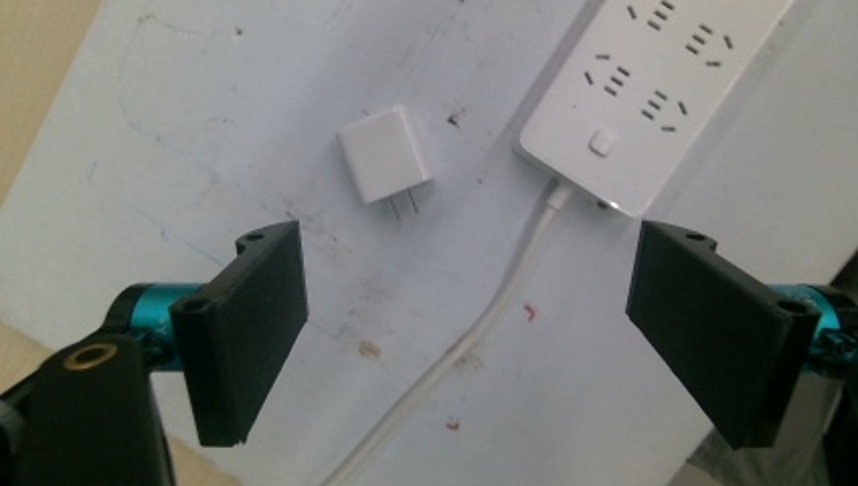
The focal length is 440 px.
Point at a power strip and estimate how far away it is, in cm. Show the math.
Position in the image: (662, 55)
Opposite edges: (588, 27), (710, 114)
Size in the image = √((710 - 588)² + (114 - 27)²) = 150 px
Physical size ≈ 8.4 cm
Distance = focal length × physical size / size in the image = 440 × 8.4 / 150 = 24.6 cm
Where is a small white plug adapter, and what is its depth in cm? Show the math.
Position in the image: (385, 160)
Opposite edges: (369, 118), (398, 192)
Size in the image = √((398 - 369)² + (192 - 118)²) = 79 px
Physical size ≈ 4.7 cm
Distance = focal length × physical size / size in the image = 440 × 4.7 / 79 = 26.2 cm
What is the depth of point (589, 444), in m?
0.301
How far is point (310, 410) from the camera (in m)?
0.314
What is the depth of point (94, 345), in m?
0.065
